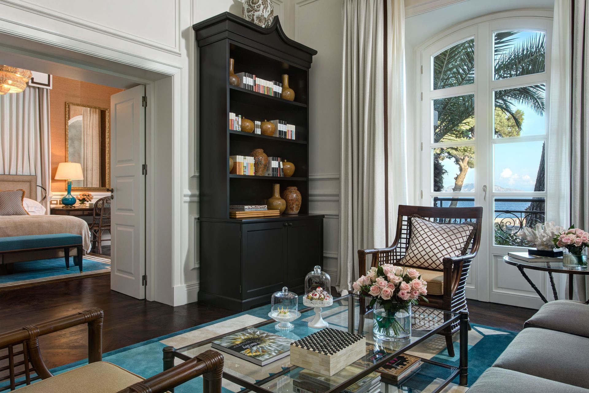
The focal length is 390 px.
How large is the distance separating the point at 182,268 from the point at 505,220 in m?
3.00

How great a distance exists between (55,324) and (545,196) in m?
3.67

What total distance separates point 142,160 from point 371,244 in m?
2.36

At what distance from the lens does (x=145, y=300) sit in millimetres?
3727

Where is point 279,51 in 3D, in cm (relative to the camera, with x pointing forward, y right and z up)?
(394, -15, 146)

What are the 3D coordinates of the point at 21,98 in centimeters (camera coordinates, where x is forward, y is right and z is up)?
(675, -472, 169)

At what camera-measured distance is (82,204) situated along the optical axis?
718cm

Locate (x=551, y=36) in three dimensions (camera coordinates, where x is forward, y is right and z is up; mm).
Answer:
(3436, 2256, 1408)

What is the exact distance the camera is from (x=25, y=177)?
6711mm

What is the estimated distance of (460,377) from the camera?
2002 mm

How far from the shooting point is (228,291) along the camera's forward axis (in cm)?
344

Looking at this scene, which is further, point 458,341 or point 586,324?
point 458,341

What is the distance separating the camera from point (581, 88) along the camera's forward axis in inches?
114

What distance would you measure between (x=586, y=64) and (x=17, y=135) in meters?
7.91

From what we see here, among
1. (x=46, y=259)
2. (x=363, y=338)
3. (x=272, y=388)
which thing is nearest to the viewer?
(x=272, y=388)

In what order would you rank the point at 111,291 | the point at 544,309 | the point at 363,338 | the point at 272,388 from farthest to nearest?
the point at 111,291 > the point at 544,309 > the point at 363,338 > the point at 272,388

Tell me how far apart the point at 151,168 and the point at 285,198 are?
1386 millimetres

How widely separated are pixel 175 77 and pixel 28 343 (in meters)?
2.76

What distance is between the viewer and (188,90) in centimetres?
366

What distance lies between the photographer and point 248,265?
3385mm

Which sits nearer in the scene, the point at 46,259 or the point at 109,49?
the point at 109,49

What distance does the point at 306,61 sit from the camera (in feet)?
14.1
